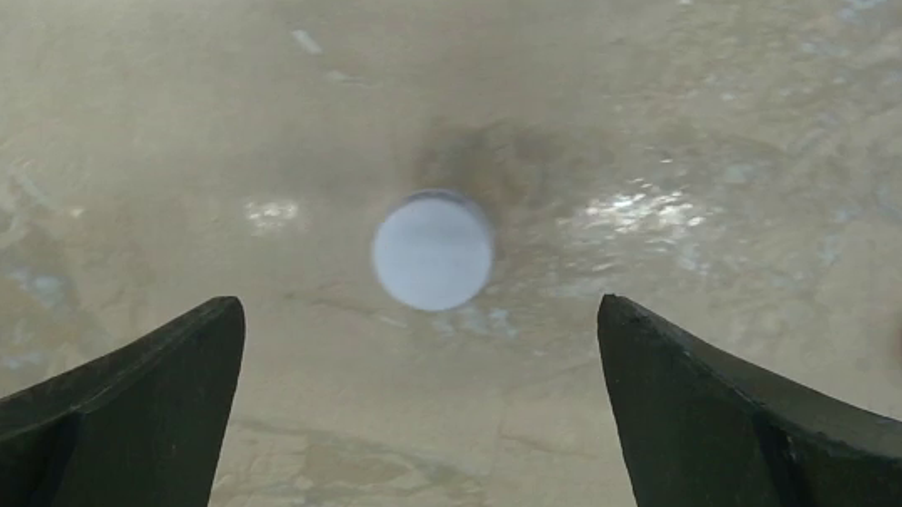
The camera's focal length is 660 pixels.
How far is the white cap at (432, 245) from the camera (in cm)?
21.6
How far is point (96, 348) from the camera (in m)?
0.250
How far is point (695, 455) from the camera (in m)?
0.096
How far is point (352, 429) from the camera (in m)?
0.252
